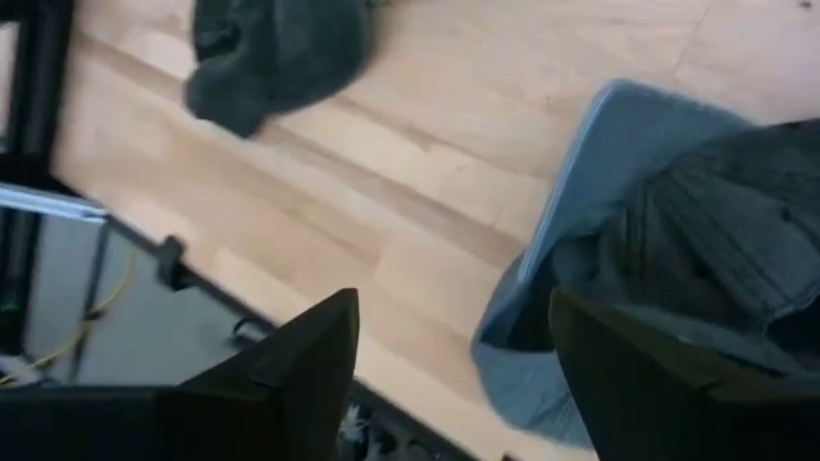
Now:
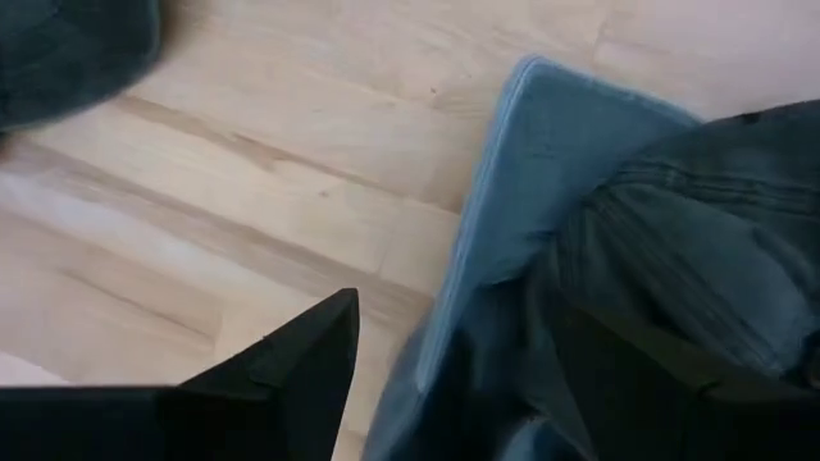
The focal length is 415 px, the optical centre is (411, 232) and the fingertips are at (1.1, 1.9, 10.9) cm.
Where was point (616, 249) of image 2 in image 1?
[670, 215]
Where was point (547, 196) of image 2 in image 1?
[621, 176]
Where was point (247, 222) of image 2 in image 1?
[407, 184]
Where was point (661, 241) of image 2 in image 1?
[703, 211]
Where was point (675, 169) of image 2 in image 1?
[725, 160]
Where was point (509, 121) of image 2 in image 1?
[591, 124]
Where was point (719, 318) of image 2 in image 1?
[744, 268]
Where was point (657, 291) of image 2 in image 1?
[698, 246]
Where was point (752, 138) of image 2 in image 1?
[793, 141]
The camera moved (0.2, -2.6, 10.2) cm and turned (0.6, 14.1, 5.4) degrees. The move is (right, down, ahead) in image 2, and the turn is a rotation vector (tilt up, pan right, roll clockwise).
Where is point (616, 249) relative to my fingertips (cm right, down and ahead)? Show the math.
Match in image 1: (670, 215)
Lens distortion: small
With the camera's turn undone = (670, 215) rotated by (-0.6, -14.1, -5.4) degrees = (543, 204)
Parallax in x = 543 - 616 = -73 px
Pixels from centre = 543 - 411 = 132 px
Depth = (focal length × move right - pixels from centre × move ahead) / parallax = (415 × 0.2 - 132 × 10.2) / (-73) = (83 - 1346.4) / (-73) = -1263.4 / (-73) = 17.3 cm
Right of the camera = (x - centre x) × depth / focal length = (616 - 411) × 17.3 / 415 = 8.5 cm
Down from the camera = (y - centre y) × depth / focal length = (249 - 232) × 17.3 / 415 = 0.7 cm
Offset = (right, down, depth) - fingertips = (8.5, 0.7, 17.3) - (1.1, 1.9, 10.9) = (7.4, -1.2, 6.4) cm
Between the fingers? no
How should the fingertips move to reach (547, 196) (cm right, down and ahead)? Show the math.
Match in image 1: (621, 176)
Lens distortion: small
With the camera's turn undone = (621, 176) rotated by (-0.6, -14.1, -5.4) degrees = (499, 172)
Parallax in x = 499 - 547 = -48 px
Pixels from centre = 499 - 411 = 88 px
Depth = (focal length × move right - pixels from centre × move ahead) / parallax = (415 × 0.2 - 88 × 10.2) / (-48) = (83 - 897.6) / (-48) = -814.6 / (-48) = 17.0 cm
Right of the camera = (x - centre x) × depth / focal length = (547 - 411) × 17.0 / 415 = 5.6 cm
Down from the camera = (y - centre y) × depth / focal length = (196 - 232) × 17.0 / 415 = -1.5 cm
Offset = (right, down, depth) - fingertips = (5.6, -1.5, 17.0) - (1.1, 1.9, 10.9) = (4.5, -3.4, 6.1) cm
Between the fingers? no
